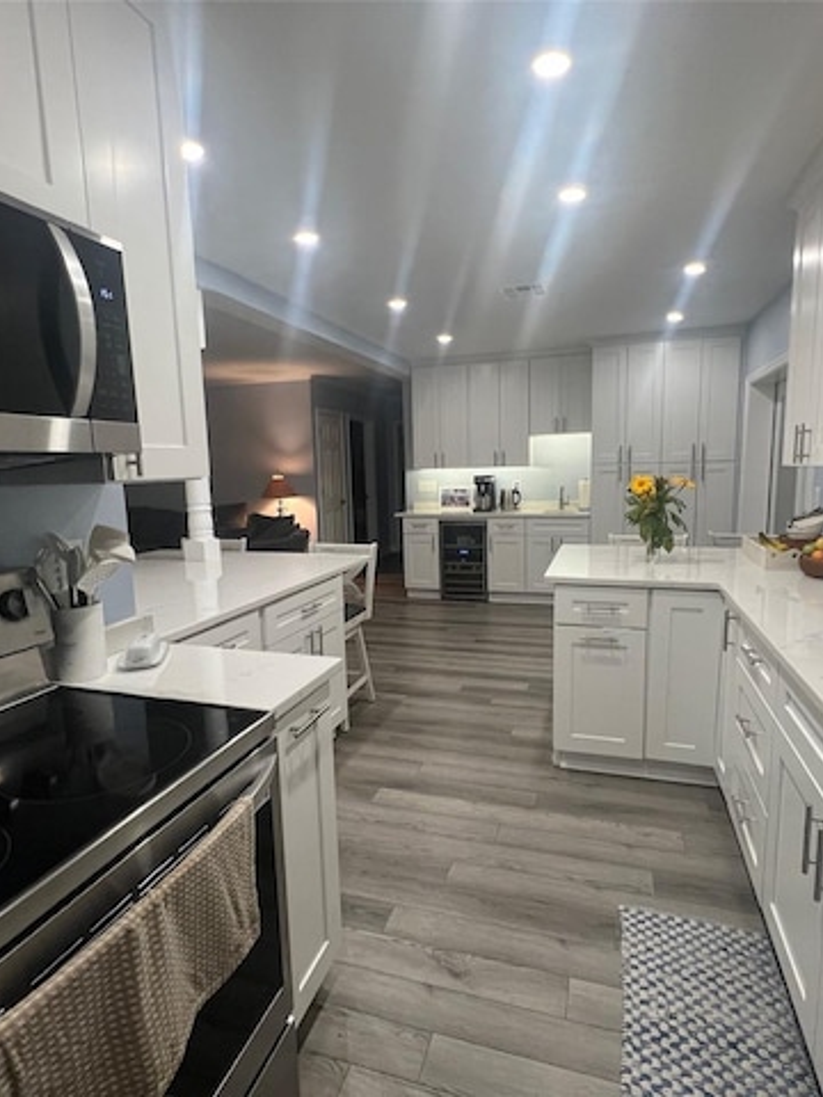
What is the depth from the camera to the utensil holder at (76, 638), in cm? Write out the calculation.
Edge pixels: (80, 606), (80, 683)
Real size parallel to the image plane ≈ 17.6 cm
Size in the image = 683 - 606 = 77 px
Focal length ≈ 600 px
Distance from the camera = focal length * real size / size in the image = 600 * 17.6 / 77 = 137.1 cm
